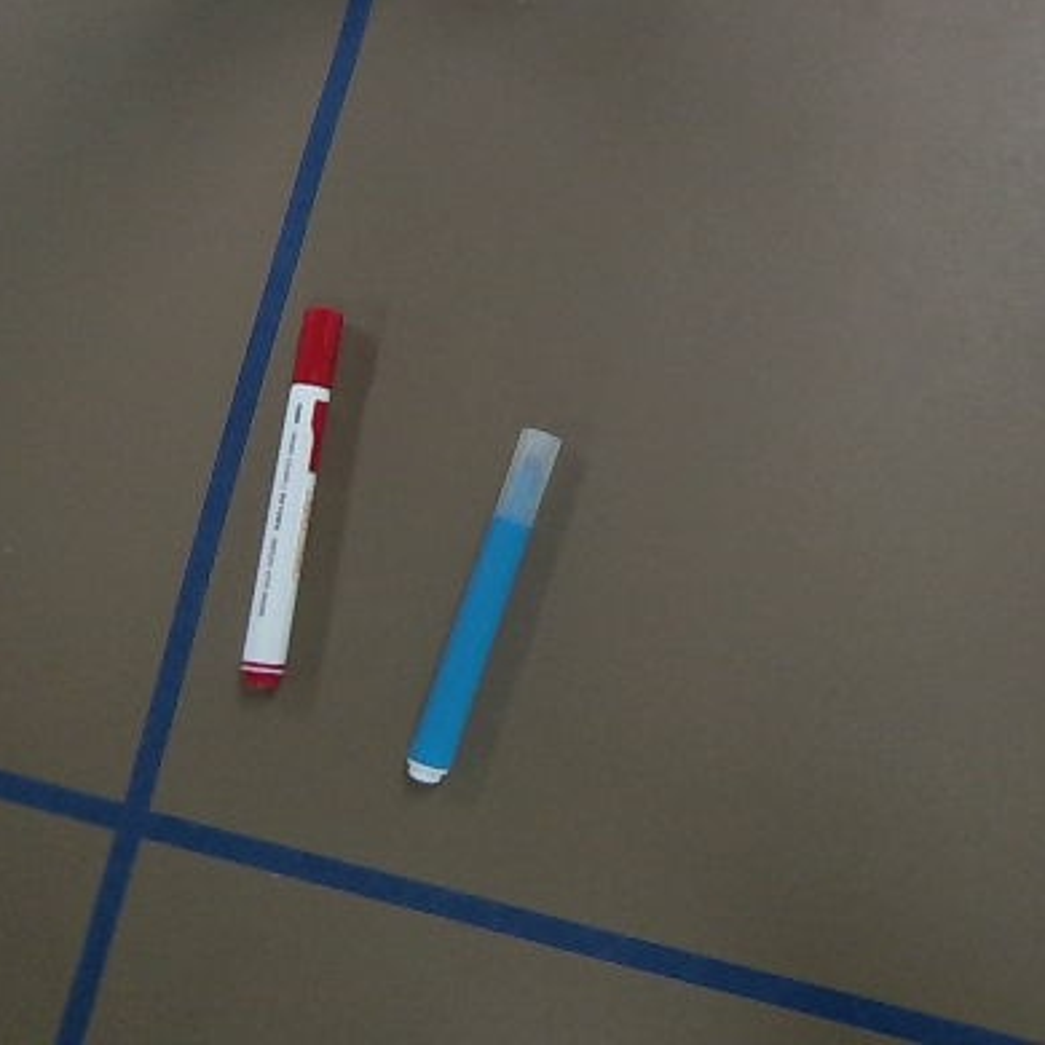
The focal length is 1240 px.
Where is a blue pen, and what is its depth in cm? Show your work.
Position in the image: (451, 698)
Edges: (423, 780), (541, 433)
Span in the image = sqrt((541 - 423)^2 + (780 - 433)^2) = 367 px
True span ≈ 13.1 cm
Depth = focal length * true span / span in the image = 1240 * 13.1 / 367 = 44.3 cm
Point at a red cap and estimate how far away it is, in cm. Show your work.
Position in the image: (320, 328)
Edges: (312, 385), (325, 308)
Span in the image = sqrt((325 - 312)^2 + (385 - 308)^2) = 78 px
True span ≈ 2.9 cm
Depth = focal length * true span / span in the image = 1240 * 2.9 / 78 = 46.1 cm
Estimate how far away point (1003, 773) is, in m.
0.438
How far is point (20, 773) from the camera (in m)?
0.454
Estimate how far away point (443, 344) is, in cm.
47.6
